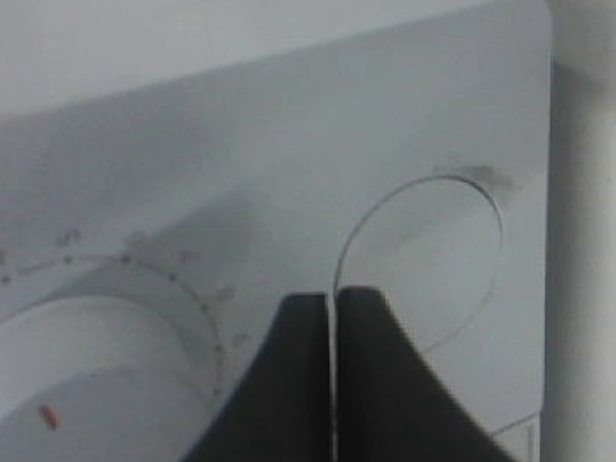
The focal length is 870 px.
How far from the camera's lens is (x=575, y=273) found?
18.7cm

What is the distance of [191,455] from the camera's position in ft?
0.263

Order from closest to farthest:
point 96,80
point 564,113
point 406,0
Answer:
point 96,80 < point 406,0 < point 564,113

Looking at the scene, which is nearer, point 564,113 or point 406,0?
point 406,0

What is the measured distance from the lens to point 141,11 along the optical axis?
0.478ft

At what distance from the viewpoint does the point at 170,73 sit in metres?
0.121

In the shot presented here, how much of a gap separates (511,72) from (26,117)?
0.261 feet

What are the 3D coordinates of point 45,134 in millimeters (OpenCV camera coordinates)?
(-35, -13, 114)

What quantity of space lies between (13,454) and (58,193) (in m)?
0.033

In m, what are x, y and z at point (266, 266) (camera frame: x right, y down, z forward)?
(-0.007, 0.006, 0.139)

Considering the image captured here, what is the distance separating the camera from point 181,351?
0.129 m

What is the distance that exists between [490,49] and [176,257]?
0.062m

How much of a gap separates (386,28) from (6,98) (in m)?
0.057

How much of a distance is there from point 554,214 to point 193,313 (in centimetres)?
9.0

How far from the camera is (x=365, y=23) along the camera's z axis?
0.134 meters

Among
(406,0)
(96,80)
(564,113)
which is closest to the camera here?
(96,80)

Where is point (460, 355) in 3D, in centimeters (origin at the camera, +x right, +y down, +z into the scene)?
(2.9, 2.3, 16.8)

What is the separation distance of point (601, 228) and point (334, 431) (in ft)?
0.338

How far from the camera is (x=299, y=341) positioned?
0.337 ft

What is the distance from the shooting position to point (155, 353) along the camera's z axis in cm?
12.1

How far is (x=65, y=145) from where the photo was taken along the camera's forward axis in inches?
4.57

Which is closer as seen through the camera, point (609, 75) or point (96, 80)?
point (96, 80)

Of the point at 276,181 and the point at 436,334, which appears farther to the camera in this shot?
the point at 436,334
